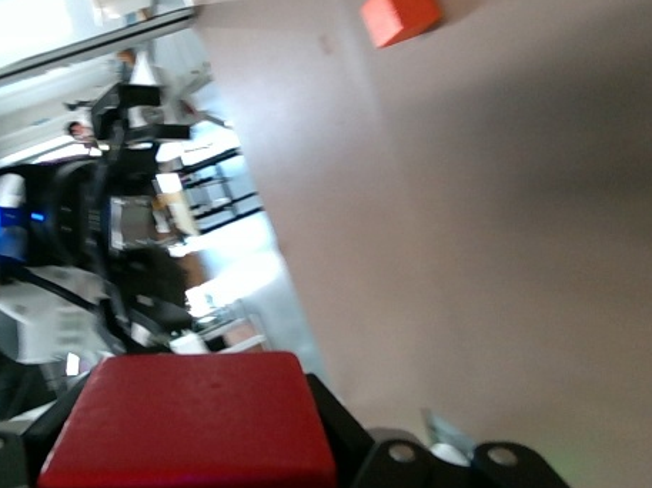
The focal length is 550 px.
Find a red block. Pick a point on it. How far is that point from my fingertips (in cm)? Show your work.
Where the fingertips would meet: at (211, 391), depth ≈ 16.4 cm
Red block: at (176, 441), depth ≈ 10.5 cm
Forward = object depth − fingertip depth = 10.5 − 16.4 = -5.9 cm
Right of the fingertips ≈ -0.3 cm
Down from the fingertips ≈ -1.2 cm
Straight-line distance = √(forward² + right² + down²) = √((-5.9)² + (-0.3)² + (-1.2)²) = 6.0 cm
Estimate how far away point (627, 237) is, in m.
0.43
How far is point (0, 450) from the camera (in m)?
0.11
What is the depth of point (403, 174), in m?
0.71
